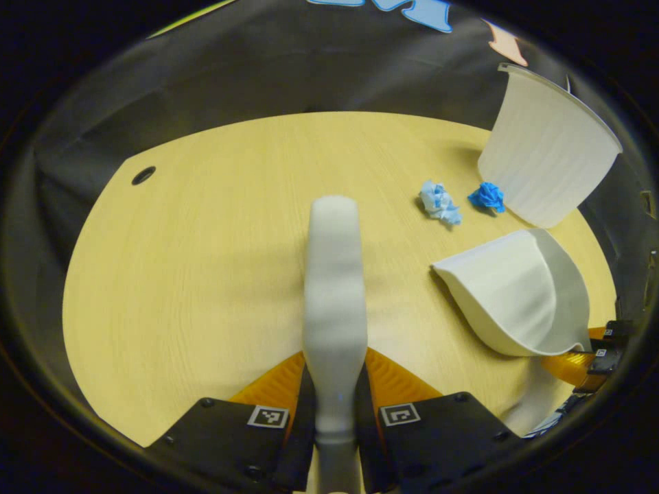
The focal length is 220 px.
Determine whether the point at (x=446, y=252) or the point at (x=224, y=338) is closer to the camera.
the point at (x=224, y=338)
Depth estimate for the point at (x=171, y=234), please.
8.7 inches
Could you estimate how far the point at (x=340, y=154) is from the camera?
12.3 inches
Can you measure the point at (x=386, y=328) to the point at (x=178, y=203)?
12.3 inches
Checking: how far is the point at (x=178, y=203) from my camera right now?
9.8 inches
